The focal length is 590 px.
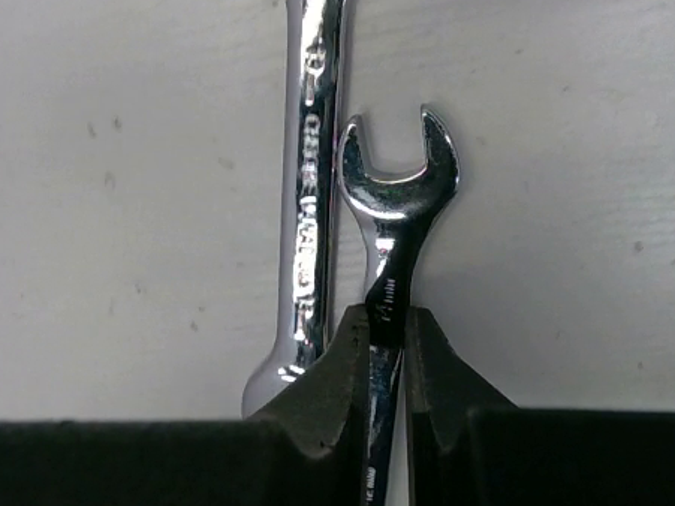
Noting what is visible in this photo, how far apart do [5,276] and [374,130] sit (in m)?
0.12

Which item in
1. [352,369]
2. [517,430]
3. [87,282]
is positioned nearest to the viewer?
[517,430]

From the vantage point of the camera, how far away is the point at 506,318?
14.3 centimetres

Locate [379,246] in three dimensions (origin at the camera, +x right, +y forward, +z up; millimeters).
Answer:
(10, 142, 2)

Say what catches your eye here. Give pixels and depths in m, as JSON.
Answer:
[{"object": "small wrench", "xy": [398, 192], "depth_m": 0.137}, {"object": "longer wrench", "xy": [312, 95], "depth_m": 0.137}]

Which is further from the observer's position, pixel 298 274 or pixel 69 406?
pixel 69 406

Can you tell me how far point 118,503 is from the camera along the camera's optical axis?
3.3cm

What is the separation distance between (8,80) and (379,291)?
0.11 metres

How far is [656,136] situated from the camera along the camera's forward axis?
0.394 ft

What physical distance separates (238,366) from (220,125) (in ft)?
0.22

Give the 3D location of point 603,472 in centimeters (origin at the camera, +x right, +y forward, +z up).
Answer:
(1.5, 3.1, -1.2)

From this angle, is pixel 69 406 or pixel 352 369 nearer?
pixel 352 369

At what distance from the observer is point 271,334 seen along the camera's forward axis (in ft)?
0.53

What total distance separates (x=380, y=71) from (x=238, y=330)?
8.0cm

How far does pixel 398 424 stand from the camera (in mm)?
158

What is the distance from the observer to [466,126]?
0.13 meters

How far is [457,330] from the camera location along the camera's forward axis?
14.8 cm

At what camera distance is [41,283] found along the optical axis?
177mm
